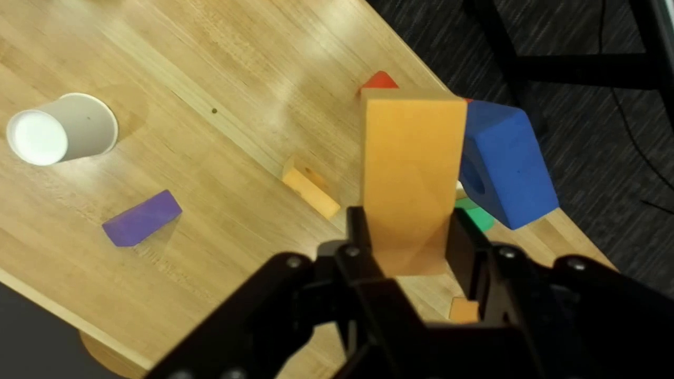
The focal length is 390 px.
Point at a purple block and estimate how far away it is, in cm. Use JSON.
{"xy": [142, 218], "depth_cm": 49.2}
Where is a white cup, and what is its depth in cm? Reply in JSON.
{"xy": [63, 129], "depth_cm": 39.6}
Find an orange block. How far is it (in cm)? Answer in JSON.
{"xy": [413, 179], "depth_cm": 15.9}
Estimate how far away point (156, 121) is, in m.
0.48
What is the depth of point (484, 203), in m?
0.30
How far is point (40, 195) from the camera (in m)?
0.51
